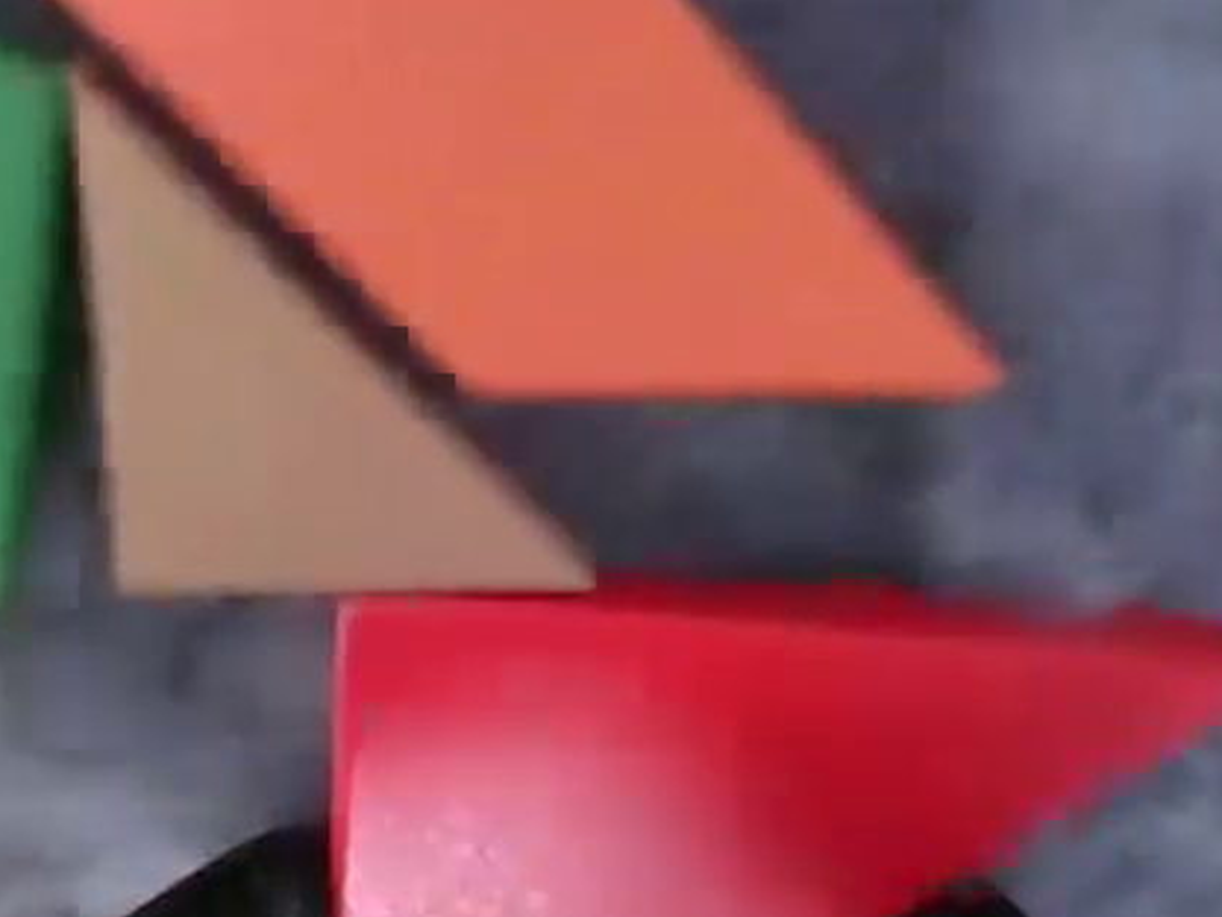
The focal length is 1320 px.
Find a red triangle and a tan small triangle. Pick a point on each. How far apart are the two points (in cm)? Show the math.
Red triangle: pixel (644, 803), depth ≈ 11.1 cm
Tan small triangle: pixel (248, 439), depth ≈ 9.8 cm
Gap in the image plane ≈ 4.2 cm
Depth gap = 11.1 - 9.8 = 1.3 cm
Straight-line distance = √(gap in the image plane² + depth gap²) = √(4.2² + 1.3²) = 4.4 cm
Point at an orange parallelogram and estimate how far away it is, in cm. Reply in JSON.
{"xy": [500, 160], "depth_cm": 8.7}
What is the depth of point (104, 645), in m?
0.119
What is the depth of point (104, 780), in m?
0.125
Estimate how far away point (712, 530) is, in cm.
11.2
